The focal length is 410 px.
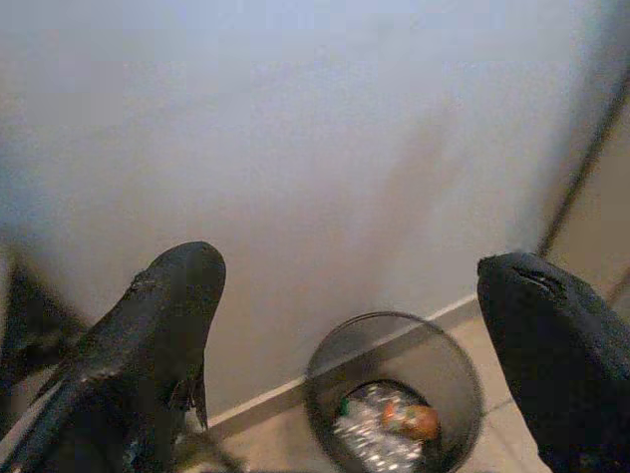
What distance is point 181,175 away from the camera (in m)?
0.35

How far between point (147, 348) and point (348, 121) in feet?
1.21

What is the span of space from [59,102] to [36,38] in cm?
4.0

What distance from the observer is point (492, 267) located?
96mm

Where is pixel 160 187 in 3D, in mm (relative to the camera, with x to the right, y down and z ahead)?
(-131, -42, 350)

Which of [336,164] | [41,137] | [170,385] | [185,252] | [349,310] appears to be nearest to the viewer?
[170,385]

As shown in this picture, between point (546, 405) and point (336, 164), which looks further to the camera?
point (336, 164)

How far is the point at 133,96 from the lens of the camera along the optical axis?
291 mm

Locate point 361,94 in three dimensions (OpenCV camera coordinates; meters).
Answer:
(0.044, -0.133, 0.386)

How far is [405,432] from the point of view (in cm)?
73.0

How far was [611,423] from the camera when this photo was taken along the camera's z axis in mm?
60

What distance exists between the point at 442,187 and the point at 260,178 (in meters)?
0.26

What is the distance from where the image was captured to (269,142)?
0.38 m

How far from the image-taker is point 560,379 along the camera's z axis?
0.07 meters

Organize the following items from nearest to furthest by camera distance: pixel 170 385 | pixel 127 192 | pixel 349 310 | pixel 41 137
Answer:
pixel 170 385, pixel 41 137, pixel 127 192, pixel 349 310

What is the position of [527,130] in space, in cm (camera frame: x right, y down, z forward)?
(28.3, -14.1, 54.2)

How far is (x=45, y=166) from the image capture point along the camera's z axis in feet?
0.97

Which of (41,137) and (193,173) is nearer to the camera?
(41,137)

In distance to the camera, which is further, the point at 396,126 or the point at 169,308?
the point at 396,126

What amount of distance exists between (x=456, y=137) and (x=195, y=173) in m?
0.31

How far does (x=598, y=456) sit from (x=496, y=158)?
548 millimetres

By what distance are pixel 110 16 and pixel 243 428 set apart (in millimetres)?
735

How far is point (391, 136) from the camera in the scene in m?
0.44
